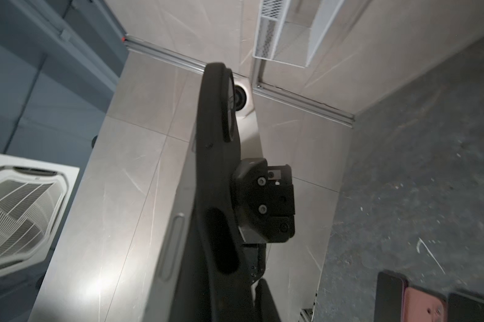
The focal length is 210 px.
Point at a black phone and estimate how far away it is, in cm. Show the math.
Position in the image: (391, 283)
Edge pixels: (374, 311), (401, 314)
Span in the image = sqrt((401 - 374)^2 + (314 - 311)^2) = 27 px
Real span ≈ 5.8 cm
Depth = focal length * real span / span in the image = 210 * 5.8 / 27 = 45.1 cm
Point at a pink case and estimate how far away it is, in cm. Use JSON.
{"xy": [424, 317], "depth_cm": 34.5}
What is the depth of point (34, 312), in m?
0.710
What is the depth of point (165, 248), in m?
0.067
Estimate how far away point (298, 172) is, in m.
0.832
